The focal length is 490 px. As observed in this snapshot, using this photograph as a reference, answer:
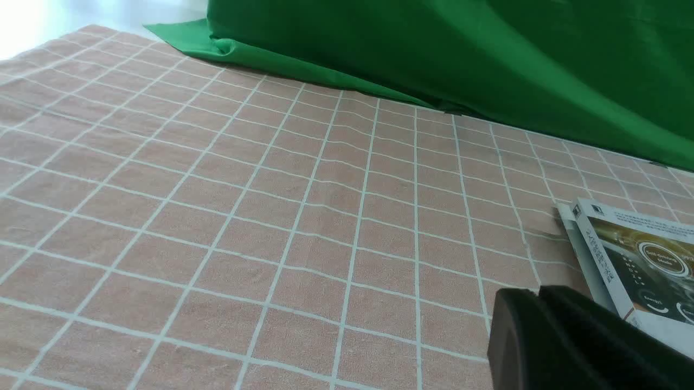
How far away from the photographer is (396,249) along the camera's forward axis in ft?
1.294

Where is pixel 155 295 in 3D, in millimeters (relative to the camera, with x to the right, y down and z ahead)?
(-122, 60, 311)

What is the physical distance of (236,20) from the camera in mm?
610

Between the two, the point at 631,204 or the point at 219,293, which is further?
the point at 631,204

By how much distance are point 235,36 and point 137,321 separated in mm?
435

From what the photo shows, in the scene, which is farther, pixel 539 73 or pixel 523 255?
pixel 539 73

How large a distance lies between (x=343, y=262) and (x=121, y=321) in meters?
0.154

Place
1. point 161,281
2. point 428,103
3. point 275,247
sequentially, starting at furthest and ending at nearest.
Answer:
point 428,103
point 275,247
point 161,281

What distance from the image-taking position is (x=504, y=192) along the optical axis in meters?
0.505

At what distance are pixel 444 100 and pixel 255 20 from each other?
25.7 cm

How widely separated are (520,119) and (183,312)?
490mm

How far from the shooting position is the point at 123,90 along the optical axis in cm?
52.2

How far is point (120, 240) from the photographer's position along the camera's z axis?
1.127 feet

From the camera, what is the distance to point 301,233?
0.387m

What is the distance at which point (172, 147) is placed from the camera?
1.478 feet

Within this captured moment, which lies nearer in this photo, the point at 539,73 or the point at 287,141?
the point at 287,141

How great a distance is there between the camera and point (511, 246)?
1.412 feet

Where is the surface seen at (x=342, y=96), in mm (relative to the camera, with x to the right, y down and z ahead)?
(-8, -132, 617)

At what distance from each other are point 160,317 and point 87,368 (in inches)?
1.88

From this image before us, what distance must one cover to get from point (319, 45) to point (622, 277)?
1.417ft

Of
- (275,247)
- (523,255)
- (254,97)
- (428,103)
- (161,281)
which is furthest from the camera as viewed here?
(428,103)

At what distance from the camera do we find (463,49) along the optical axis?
57.8cm

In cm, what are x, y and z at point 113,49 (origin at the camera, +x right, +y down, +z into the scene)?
(-28.8, -18.6, 60.1)
